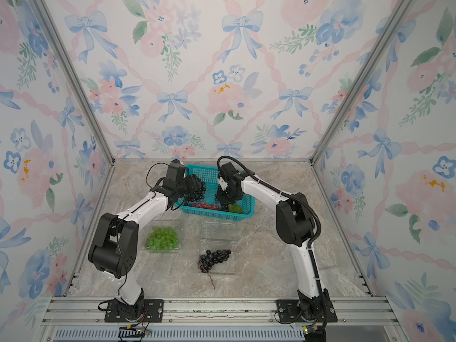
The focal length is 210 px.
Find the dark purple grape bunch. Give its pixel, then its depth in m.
(206, 261), 0.830 m
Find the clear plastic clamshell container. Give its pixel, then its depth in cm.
(159, 236), 87.1 cm
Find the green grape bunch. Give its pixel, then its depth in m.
(160, 238), 0.862 m
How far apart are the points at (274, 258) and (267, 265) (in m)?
0.043
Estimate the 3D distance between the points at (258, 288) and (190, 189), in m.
0.458
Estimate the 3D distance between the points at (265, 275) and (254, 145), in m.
0.680
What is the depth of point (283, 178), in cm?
115.6
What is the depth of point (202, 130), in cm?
111.6
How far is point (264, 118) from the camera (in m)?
1.062
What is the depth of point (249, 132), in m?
1.123
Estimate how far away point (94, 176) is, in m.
1.105
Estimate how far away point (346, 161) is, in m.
1.014
